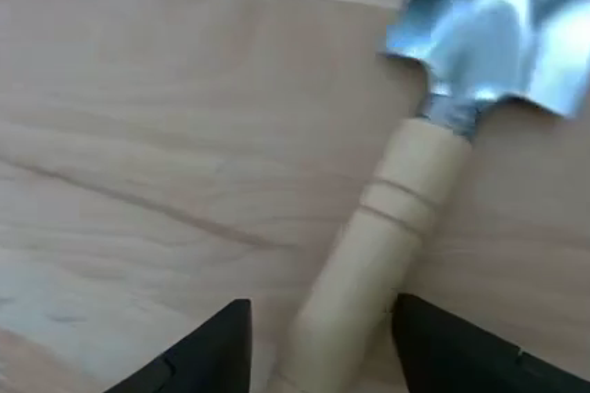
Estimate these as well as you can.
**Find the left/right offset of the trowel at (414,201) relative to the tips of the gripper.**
Right 20 millimetres.

